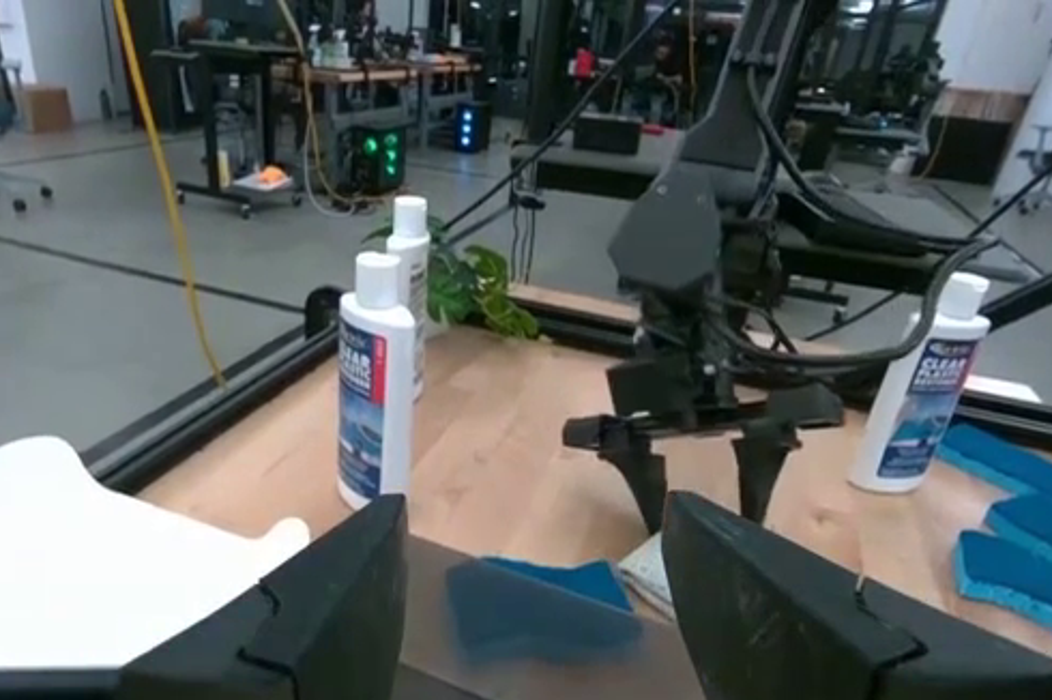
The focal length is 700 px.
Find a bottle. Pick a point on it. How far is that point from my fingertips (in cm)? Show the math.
Where the fingertips would meet: pixel (531, 515), depth ≈ 11.0 cm
Bottle: pixel (922, 385), depth ≈ 52.3 cm
Forward = object depth - fingertip depth = 52.3 - 11.0 = 41.3 cm
Right of the fingertips ≈ 33.4 cm
Down from the fingertips ≈ -2.6 cm
Distance = sqrt(forward^2 + right^2 + down^2) = sqrt(41.3^2 + 33.4^2 + (-2.6)^2) = 53.2 cm
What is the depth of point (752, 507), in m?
0.449
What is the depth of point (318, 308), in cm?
77.6
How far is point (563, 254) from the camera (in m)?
3.444
